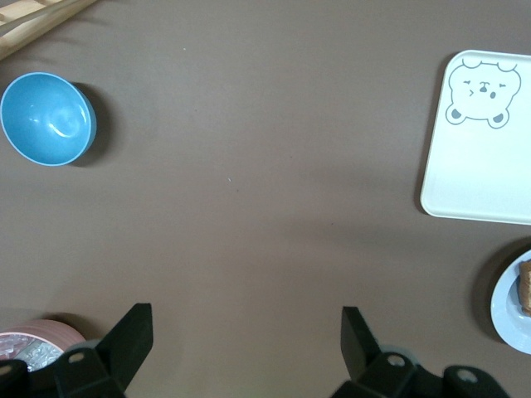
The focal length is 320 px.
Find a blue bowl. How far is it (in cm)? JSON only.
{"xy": [48, 118], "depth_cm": 50.8}
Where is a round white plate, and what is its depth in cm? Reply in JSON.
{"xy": [511, 322], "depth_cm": 57.9}
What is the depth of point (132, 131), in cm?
52.9
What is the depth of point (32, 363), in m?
0.557
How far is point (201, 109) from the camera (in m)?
0.521
